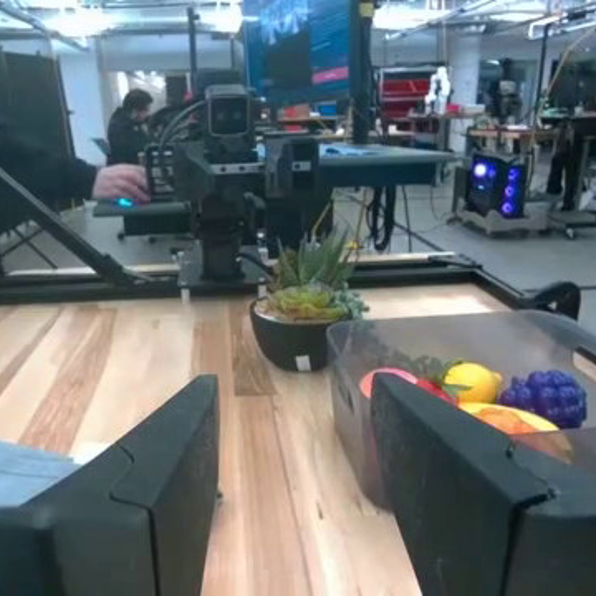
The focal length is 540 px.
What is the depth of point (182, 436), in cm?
7.6
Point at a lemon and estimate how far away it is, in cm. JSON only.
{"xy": [469, 374], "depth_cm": 42.6}
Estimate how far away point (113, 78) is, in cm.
456.0
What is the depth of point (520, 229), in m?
4.782
